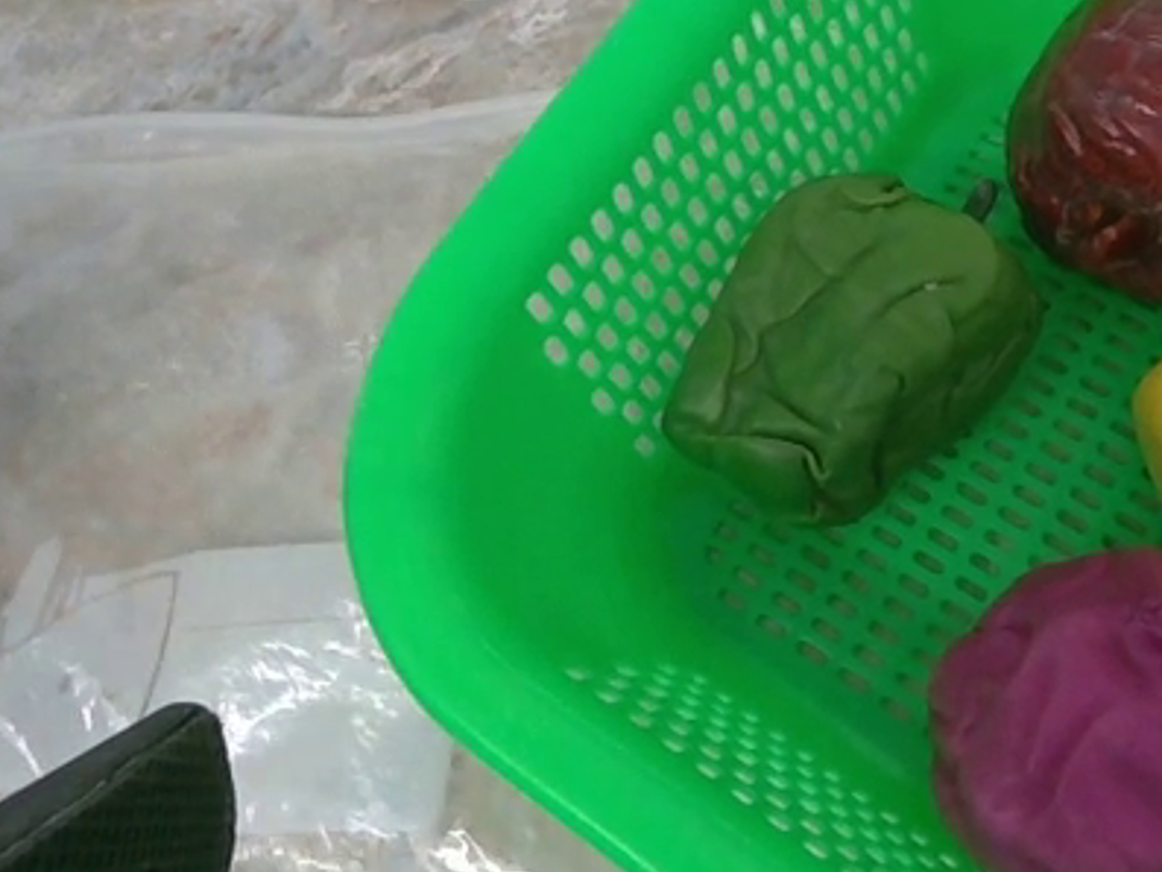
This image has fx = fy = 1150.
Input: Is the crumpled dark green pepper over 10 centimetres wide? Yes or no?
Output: No.
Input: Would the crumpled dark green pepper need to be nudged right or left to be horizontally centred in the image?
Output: Left.
